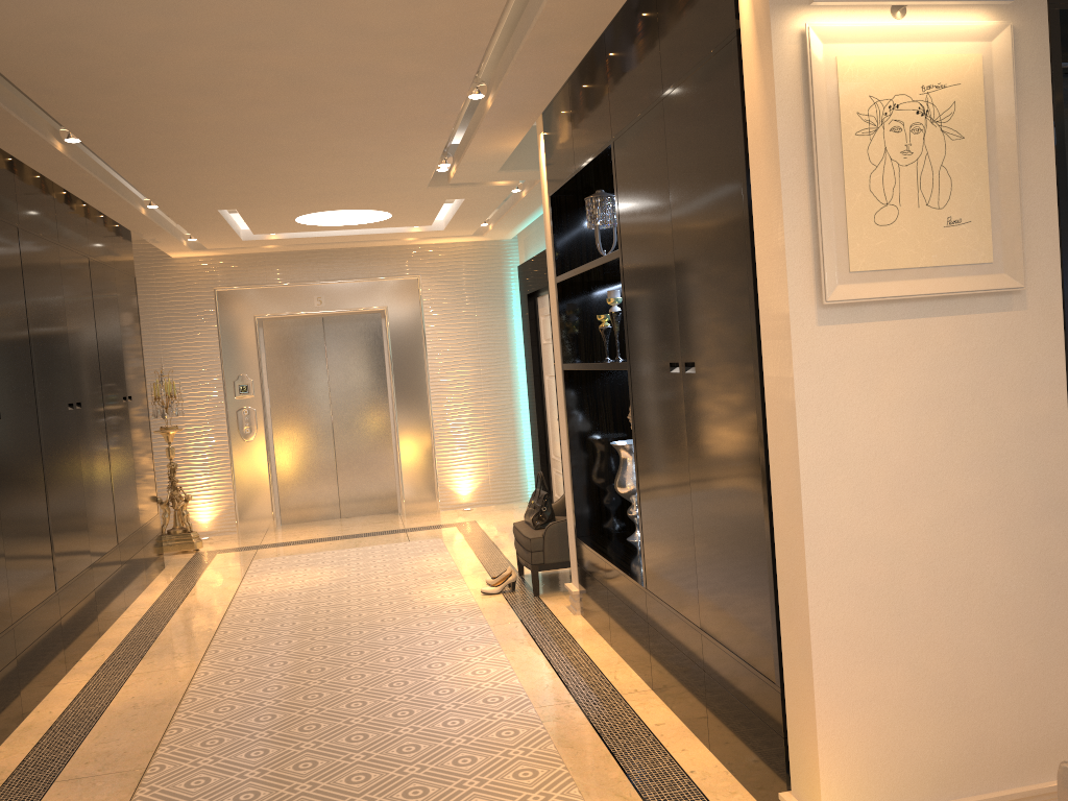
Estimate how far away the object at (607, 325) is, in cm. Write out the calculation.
Edge pixels: (609, 289), (610, 362)
Real size ≈ 37.0 cm
Apparent size = √((610 − 609)² + (362 − 289)²) = 73 px
Focal length ≈ 920 px
Distance = focal length × real size ÷ apparent size = 920 × 37.0 ÷ 73 = 466.3 cm
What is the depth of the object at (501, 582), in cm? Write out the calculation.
Edge pixels: (481, 593), (517, 574)
Real size ≈ 25.5 cm
Apparent size = √((517 − 481)² + (593 − 574)²) = 41 px
Distance = focal length × real size ÷ apparent size = 920 × 25.5 ÷ 41 = 572.2 cm
